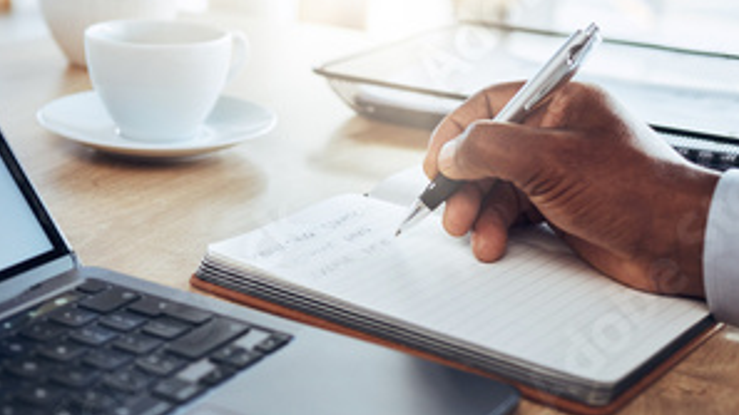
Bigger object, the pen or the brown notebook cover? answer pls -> The brown notebook cover
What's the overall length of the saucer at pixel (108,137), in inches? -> 5.5 inches
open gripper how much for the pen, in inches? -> 0.4 inches
